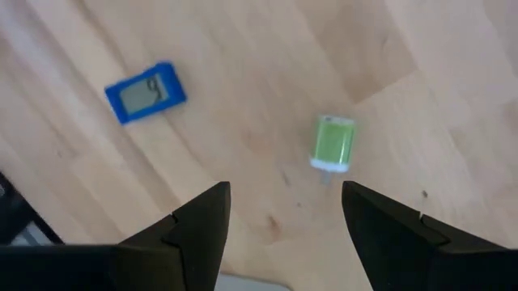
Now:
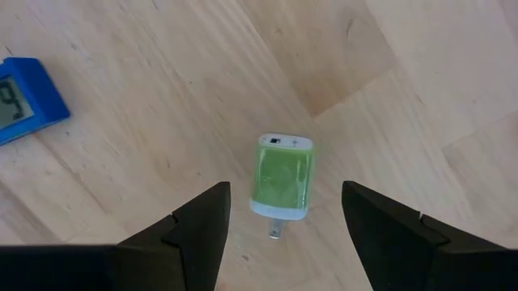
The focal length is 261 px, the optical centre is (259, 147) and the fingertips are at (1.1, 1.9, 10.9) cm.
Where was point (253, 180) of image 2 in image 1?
[313, 144]
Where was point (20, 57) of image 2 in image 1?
[163, 62]
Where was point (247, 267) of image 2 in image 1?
[300, 211]
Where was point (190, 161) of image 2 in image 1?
[266, 132]
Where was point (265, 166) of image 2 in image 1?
[321, 135]
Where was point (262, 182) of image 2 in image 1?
[319, 145]
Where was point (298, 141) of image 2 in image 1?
[343, 120]
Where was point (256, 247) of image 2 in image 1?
[308, 195]
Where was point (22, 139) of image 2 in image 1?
[153, 114]
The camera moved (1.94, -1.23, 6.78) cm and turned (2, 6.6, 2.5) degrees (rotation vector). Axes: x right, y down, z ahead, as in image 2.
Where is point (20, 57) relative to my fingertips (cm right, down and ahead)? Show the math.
Same point in image 1: (163, 62)
Lens distortion: small
With the camera's turn undone = (163, 62) rotated by (-2, -6.6, -2.5) degrees = (125, 73)
Parallax in x = 125 - 20 = 105 px
Pixels from centre = 125 - 259 = -134 px
Depth = (focal length * move right - pixels from centre * move ahead) / parallax = (261 * 1.94 - (-134) * 6.78) / 105 = (506.34 - (-908.52)) / 105 = 1414.86 / 105 = 13.5 cm
Right of the camera = (x - centre x) * depth / focal length = (20 - 259) * 13.5 / 261 = -12.4 cm
Down from the camera = (y - centre y) * depth / focal length = (57 - 147) * 13.5 / 261 = -4.7 cm
Offset = (right, down, depth) - fingertips = (-12.4, -4.7, 13.5) - (1.1, 1.9, 10.9) = (-13.5, -6.6, 2.6) cm
Is that point where the fingertips would close? no
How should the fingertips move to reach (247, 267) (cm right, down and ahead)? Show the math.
Same point in image 1: (300, 211)
Lens distortion: small
With the camera's turn undone = (300, 211) rotated by (-2, -6.6, -2.5) degrees = (273, 219)
Parallax in y = 219 - 267 = -48 px
Pixels from centre = 219 - 147 = 72 px
Depth = (focal length * move down - pixels from centre * move ahead) / parallax = (261 * (-1.23) - 72 * 6.78) / (-48) = (-321.03 - 488.16) / (-48) = -809.19 / (-48) = 16.9 cm
Right of the camera = (x - centre x) * depth / focal length = (247 - 259) * 16.9 / 261 = -0.8 cm
Down from the camera = (y - centre y) * depth / focal length = (267 - 147) * 16.9 / 261 = 7.8 cm
Offset = (right, down, depth) - fingertips = (-0.8, 7.8, 16.9) - (1.1, 1.9, 10.9) = (-1.9, 5.9, 6.0) cm
Is that point where the fingertips would close? no
